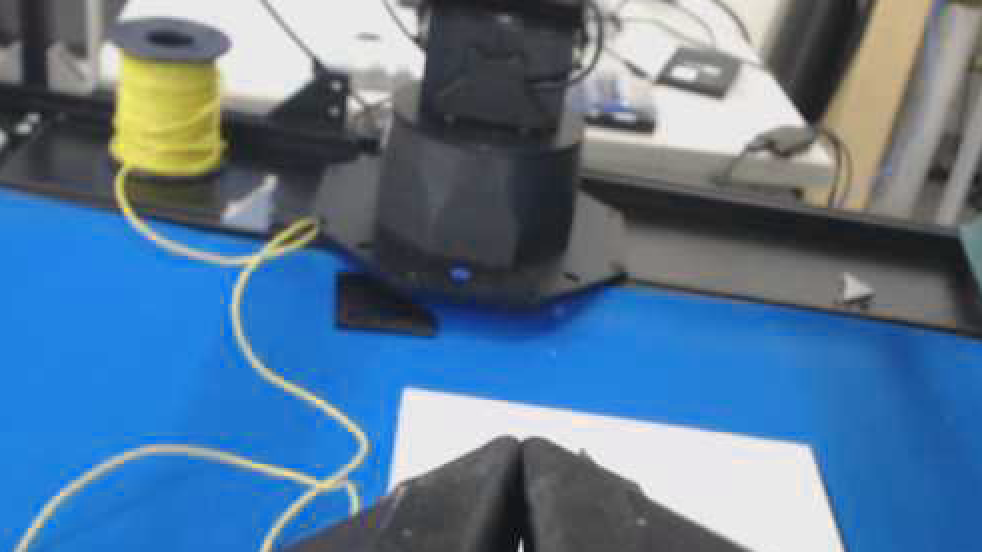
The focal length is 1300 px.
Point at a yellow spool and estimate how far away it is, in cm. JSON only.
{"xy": [167, 87], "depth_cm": 83.6}
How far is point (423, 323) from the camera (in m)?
0.749
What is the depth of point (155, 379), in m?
0.660
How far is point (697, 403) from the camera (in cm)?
73.5
